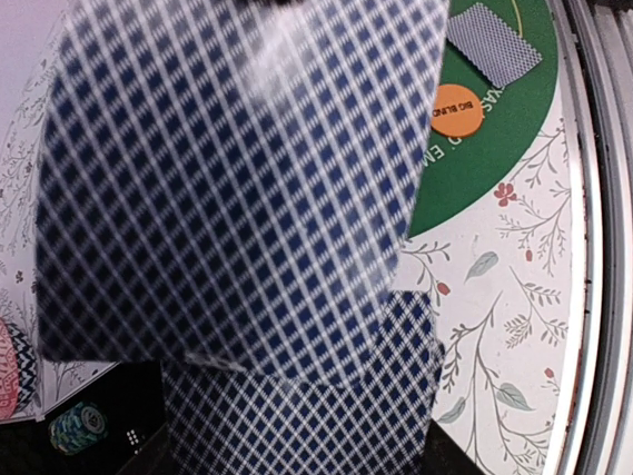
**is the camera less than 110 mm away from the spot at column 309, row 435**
Yes

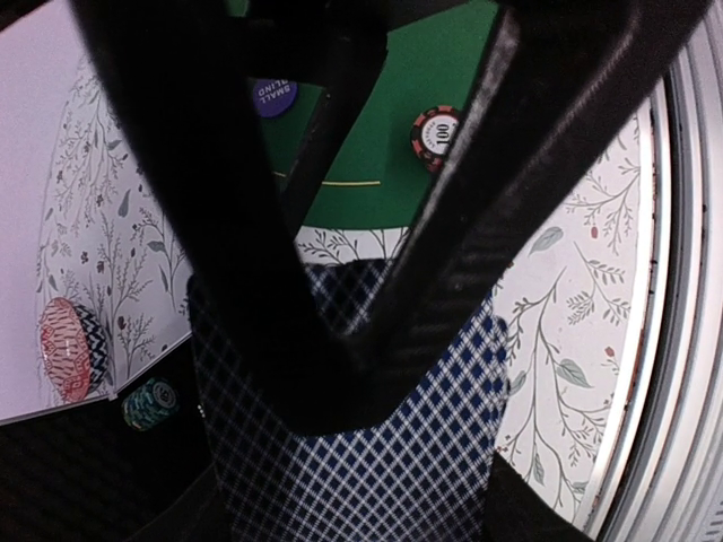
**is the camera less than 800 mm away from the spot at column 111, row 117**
Yes

